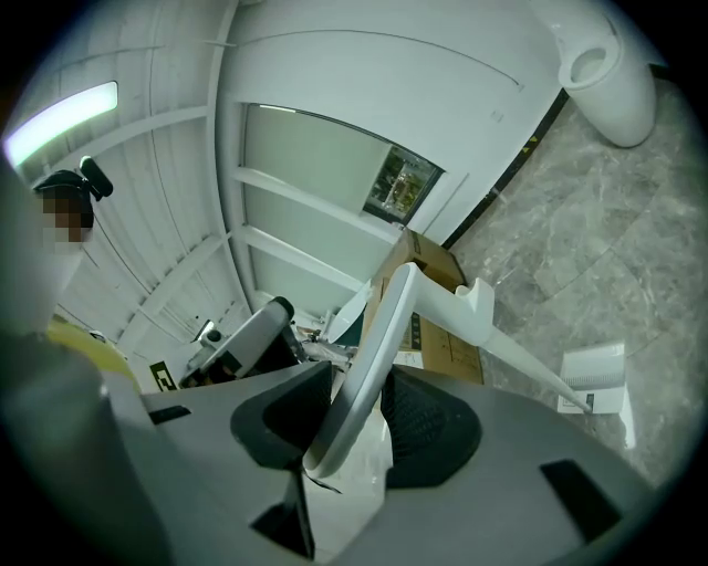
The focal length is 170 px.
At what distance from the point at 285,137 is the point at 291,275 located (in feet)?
6.62

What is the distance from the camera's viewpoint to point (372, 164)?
4.161 ft

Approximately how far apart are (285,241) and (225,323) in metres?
2.40

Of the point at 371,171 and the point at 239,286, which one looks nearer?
the point at 371,171

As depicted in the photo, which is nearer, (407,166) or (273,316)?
(273,316)

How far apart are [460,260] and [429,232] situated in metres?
0.40

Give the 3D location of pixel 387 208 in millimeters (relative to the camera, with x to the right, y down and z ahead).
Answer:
(354, -791, 1685)

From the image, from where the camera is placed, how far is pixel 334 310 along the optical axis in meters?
3.13

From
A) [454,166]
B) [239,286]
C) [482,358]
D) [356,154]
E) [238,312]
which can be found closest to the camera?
[482,358]

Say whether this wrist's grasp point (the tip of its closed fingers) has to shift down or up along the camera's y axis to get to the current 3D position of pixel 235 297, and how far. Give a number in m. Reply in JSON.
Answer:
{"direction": "down", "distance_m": 0.294}

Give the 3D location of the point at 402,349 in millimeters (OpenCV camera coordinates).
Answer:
(185, 264, 615)

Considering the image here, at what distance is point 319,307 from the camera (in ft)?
10.65

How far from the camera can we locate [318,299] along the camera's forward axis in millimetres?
3022

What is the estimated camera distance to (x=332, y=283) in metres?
2.58

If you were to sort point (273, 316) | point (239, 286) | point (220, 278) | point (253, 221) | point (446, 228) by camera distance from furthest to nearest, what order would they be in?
point (239, 286), point (220, 278), point (253, 221), point (446, 228), point (273, 316)

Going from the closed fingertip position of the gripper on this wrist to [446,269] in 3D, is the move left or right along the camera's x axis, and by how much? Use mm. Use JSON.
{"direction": "right", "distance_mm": 653}

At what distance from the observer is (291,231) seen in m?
2.04

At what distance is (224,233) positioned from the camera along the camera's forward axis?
1.98m

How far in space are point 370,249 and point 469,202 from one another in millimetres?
1117

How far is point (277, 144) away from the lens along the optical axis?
4.224 ft

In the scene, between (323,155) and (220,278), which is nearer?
(323,155)

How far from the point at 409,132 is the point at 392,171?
17.43 inches

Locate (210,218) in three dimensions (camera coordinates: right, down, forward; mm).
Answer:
(-1917, -855, 1746)

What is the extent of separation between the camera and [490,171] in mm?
954

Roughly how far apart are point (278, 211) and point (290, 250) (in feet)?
1.84

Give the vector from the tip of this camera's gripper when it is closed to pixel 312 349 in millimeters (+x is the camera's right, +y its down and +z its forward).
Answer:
(-720, 1118, 2629)

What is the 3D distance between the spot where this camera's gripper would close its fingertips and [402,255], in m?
1.13
